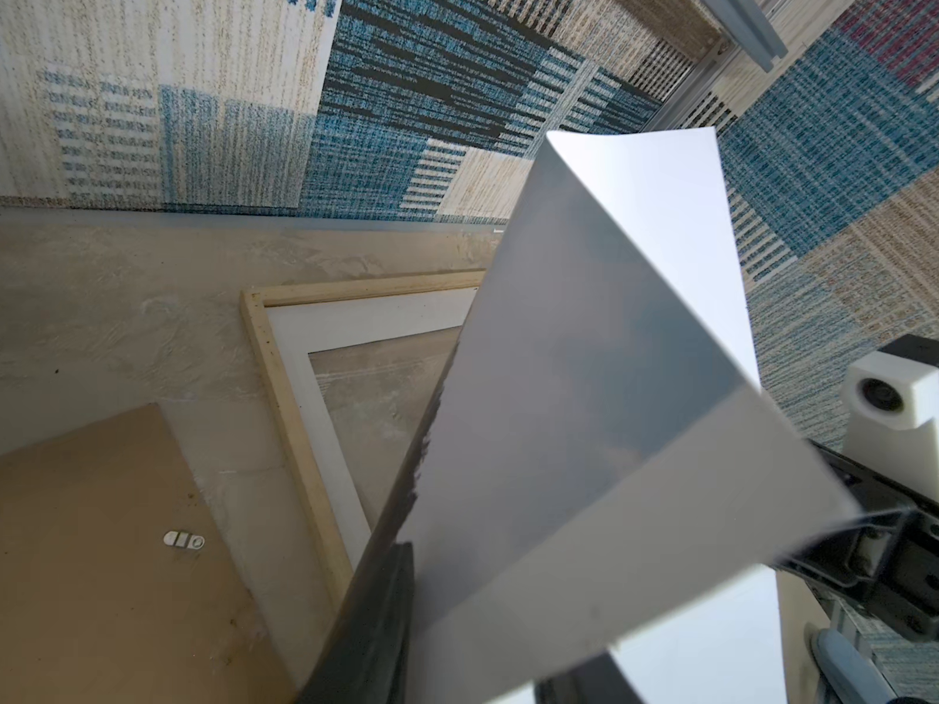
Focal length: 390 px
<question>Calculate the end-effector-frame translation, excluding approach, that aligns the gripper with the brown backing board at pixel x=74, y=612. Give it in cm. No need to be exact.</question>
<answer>Left 22 cm / down 14 cm</answer>
